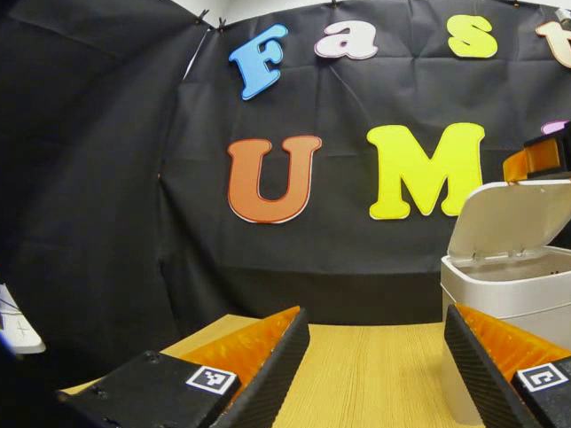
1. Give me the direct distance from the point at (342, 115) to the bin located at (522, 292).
approx 71.5 centimetres
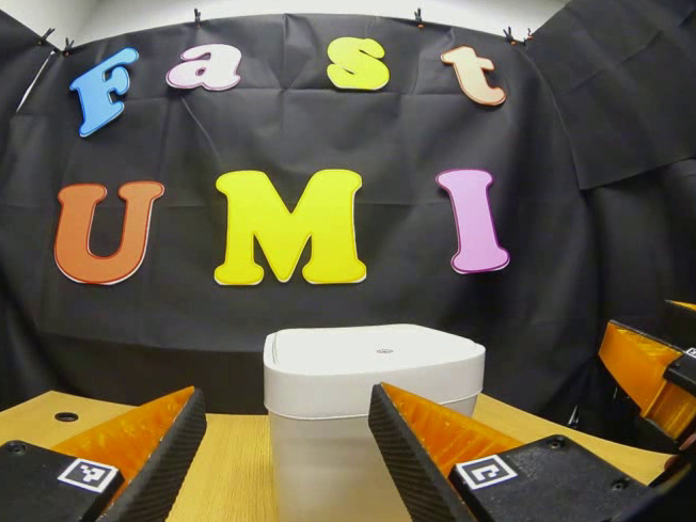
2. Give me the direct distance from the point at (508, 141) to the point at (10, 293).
approx 136.9 centimetres
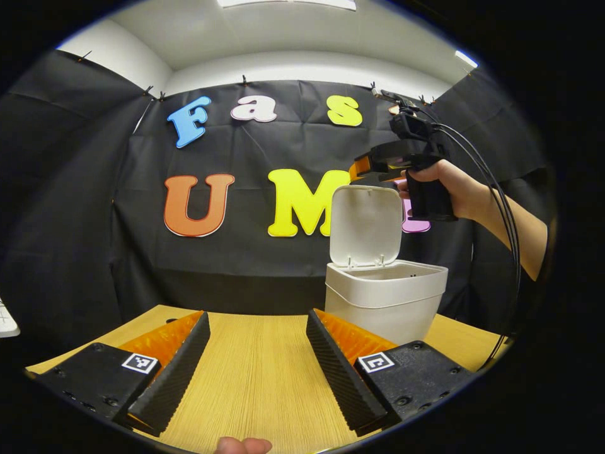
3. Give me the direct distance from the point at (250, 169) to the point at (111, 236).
approx 65.9 centimetres
